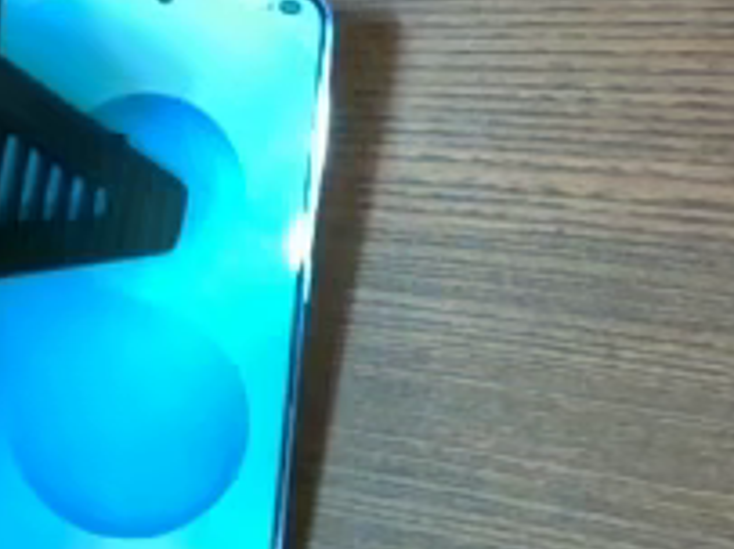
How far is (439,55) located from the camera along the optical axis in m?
0.25

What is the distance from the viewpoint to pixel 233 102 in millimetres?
249

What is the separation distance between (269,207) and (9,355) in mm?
64

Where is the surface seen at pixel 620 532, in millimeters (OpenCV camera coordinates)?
(51, 52, 234)

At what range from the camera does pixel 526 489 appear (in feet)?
0.80

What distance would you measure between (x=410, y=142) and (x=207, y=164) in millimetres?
44

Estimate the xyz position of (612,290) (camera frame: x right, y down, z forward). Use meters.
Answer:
(0.049, 0.003, 0.237)

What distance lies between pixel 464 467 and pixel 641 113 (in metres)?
0.08

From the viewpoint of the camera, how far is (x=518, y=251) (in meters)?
0.24

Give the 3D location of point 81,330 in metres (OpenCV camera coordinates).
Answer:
(-0.061, 0.012, 0.248)

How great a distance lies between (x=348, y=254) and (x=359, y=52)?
45mm

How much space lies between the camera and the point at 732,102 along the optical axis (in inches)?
9.08

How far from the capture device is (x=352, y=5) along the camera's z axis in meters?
0.26

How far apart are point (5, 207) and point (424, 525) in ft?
0.36

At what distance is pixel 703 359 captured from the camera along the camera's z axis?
0.23 m

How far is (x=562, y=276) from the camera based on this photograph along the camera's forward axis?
0.24 m

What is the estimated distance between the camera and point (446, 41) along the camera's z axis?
25.4 cm

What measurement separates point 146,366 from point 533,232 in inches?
3.40
